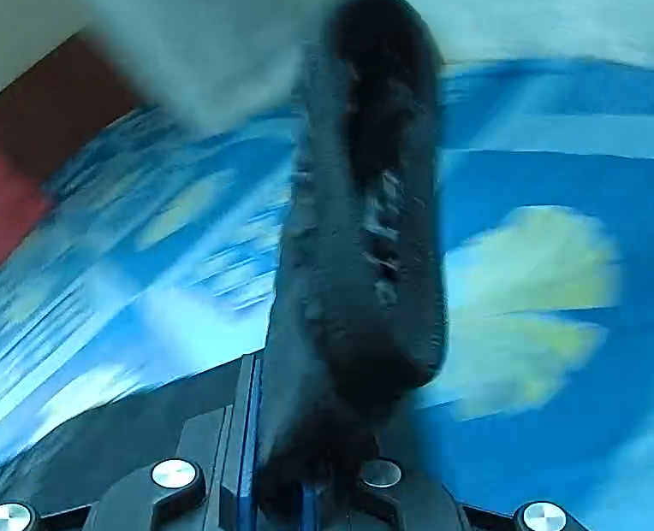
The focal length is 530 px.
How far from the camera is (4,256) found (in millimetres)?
1087

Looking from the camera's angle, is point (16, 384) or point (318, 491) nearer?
point (318, 491)

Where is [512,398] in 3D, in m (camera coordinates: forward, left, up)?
(0.202, -0.077, -0.055)

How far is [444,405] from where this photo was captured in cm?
21.9

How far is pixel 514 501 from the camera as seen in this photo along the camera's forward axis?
0.168m

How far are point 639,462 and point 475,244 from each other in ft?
0.520

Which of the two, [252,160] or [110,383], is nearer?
[110,383]

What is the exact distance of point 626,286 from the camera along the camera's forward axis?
0.205m

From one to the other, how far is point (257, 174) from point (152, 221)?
178 millimetres

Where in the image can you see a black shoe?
[368, 236]

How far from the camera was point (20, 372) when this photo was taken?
509 millimetres

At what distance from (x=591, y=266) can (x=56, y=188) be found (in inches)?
55.41

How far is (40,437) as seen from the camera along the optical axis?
0.379 meters

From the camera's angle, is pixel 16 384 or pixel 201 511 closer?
pixel 201 511

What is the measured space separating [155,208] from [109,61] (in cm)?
110.7

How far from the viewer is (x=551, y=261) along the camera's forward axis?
0.242 metres

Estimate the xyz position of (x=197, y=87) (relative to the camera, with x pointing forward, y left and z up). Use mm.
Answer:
(547, 143, 199)

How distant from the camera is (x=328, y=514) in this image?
0.075m
